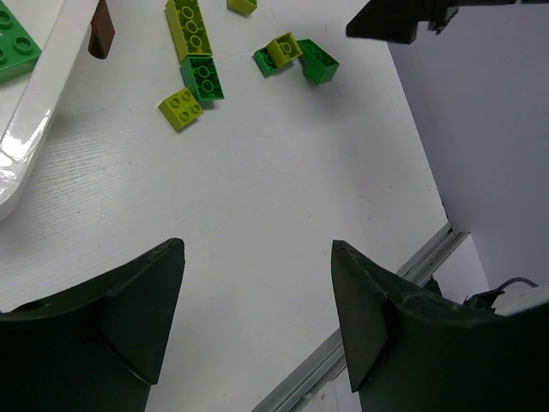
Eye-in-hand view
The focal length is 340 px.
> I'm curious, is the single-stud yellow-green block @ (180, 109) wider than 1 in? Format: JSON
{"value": true}
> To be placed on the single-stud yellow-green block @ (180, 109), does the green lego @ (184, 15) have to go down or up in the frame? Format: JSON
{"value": "down"}
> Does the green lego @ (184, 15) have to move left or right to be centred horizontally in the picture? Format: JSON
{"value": "right"}
